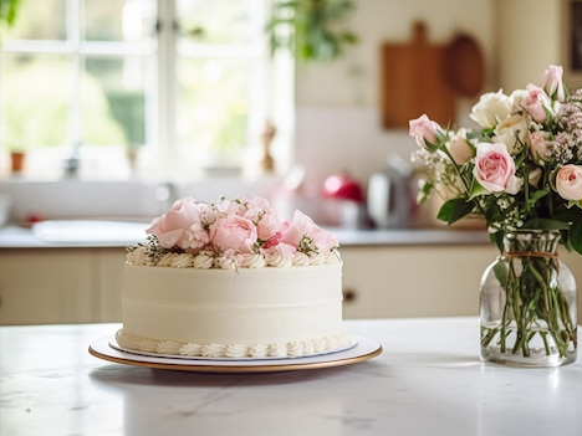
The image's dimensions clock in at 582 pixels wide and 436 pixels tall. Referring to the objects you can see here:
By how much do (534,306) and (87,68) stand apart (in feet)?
9.70

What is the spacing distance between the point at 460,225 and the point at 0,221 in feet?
5.54

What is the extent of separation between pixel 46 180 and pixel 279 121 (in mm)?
950

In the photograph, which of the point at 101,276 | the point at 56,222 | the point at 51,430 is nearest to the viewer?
the point at 51,430

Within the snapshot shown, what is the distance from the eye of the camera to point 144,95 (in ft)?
13.9

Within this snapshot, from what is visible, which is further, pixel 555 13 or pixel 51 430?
pixel 555 13

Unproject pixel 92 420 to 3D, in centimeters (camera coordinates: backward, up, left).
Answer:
(-122, -23, 23)

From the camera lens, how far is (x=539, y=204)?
5.10 ft

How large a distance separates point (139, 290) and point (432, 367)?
45cm

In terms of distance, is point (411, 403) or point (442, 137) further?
point (442, 137)

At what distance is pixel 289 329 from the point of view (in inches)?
58.5

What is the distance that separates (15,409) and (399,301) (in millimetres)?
2332

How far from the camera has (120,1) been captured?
4.17m

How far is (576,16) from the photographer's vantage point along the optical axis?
3871mm

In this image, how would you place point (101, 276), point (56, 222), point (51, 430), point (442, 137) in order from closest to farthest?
1. point (51, 430)
2. point (442, 137)
3. point (101, 276)
4. point (56, 222)

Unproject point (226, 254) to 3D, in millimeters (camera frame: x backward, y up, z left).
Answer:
(-1458, -50, 89)

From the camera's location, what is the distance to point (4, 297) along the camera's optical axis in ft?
10.8

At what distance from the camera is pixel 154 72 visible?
420 cm

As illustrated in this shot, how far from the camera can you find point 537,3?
13.0 ft

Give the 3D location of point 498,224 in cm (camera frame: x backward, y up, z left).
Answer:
(-158, -1, -31)

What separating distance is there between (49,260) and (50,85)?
108 centimetres

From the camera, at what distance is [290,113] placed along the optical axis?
4163mm

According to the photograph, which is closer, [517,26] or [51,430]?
[51,430]
